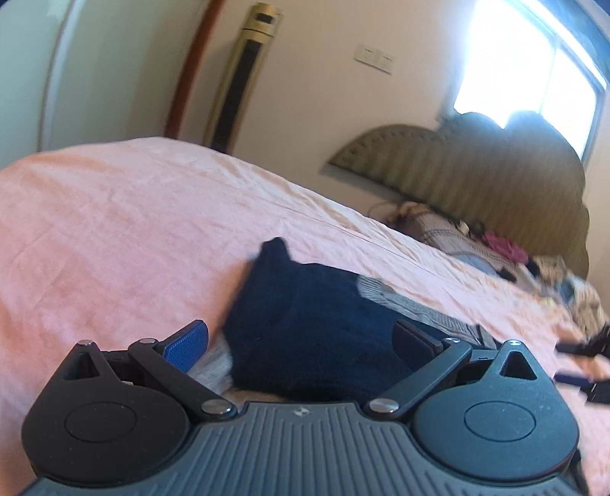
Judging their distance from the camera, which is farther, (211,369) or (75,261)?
(75,261)

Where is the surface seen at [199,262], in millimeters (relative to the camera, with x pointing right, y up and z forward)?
(-87, -8, 235)

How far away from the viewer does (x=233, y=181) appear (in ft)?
1.459

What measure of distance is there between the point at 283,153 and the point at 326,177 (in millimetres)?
215

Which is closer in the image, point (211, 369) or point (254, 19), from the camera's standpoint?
point (211, 369)

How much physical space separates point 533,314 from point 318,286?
52.9cm

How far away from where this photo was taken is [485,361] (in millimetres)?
79

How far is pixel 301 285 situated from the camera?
0.254 metres

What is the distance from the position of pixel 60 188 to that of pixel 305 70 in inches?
43.20

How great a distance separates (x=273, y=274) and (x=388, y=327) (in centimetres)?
11.1

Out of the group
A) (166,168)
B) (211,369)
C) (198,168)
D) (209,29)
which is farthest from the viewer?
(209,29)

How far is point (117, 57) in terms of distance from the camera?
0.597 m

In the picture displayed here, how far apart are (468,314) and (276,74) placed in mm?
1137

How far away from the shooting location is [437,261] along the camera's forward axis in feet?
1.637

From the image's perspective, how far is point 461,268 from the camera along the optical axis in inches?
20.48

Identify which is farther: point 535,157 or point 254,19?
point 535,157

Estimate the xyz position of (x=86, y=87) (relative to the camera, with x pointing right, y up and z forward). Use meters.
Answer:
(-0.615, 0.476, 0.540)

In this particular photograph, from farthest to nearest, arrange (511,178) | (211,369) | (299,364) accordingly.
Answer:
(511,178), (299,364), (211,369)

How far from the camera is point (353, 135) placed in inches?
44.76

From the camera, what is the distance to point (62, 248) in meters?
0.169

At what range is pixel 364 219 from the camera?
1.762 feet

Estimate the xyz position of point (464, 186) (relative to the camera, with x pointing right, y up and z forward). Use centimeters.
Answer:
(76.4, 31.4, 114.6)

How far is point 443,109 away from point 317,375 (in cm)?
131.6
